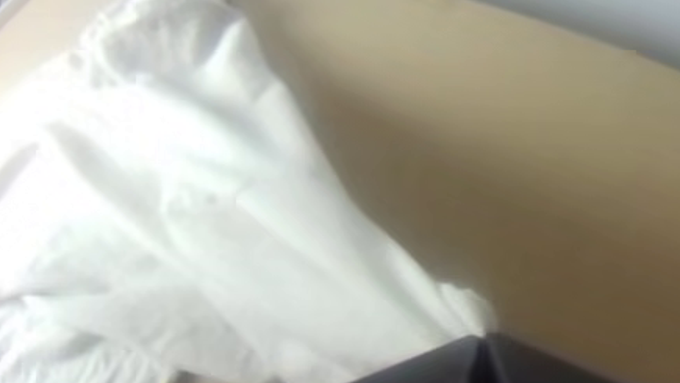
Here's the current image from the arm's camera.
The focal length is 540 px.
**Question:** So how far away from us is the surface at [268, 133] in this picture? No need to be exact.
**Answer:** 33 cm

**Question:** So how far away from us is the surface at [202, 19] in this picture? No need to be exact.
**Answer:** 41 cm

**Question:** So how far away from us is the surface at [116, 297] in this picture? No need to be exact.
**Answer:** 32 cm

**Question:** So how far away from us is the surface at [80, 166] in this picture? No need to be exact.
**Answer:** 40 cm

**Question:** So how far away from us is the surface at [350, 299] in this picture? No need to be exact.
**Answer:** 25 cm

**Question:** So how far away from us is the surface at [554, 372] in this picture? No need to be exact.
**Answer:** 7 cm

